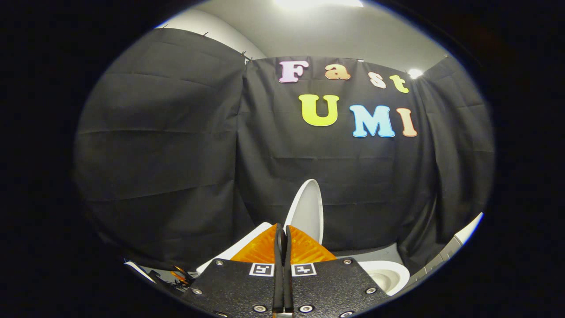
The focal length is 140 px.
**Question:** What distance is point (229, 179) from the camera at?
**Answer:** Its depth is about 39.7 inches.

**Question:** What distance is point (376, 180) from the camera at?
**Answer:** Its depth is about 38.6 inches.

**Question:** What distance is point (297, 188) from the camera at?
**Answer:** Its depth is about 42.8 inches.

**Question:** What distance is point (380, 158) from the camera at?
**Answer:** Its depth is about 38.8 inches.

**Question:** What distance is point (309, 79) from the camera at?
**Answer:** Its depth is about 44.5 inches.

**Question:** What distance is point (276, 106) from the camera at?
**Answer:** Its depth is about 43.7 inches.

